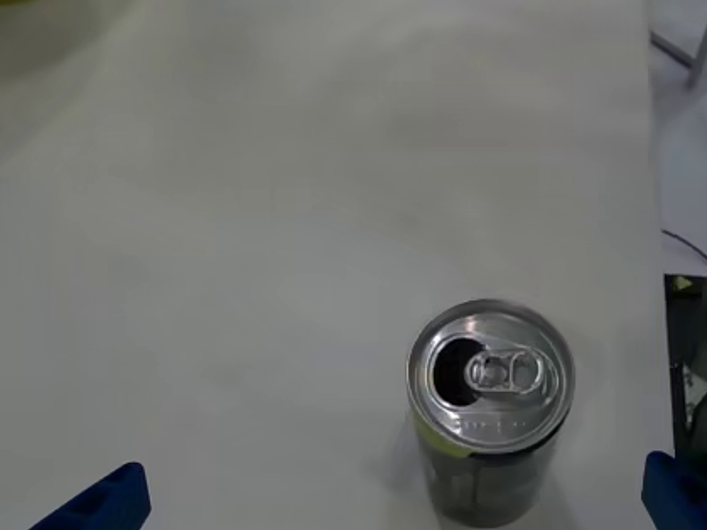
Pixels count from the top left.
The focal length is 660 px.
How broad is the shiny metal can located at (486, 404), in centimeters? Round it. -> Approximately 5 cm
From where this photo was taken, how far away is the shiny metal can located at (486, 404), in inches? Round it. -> Approximately 8 in
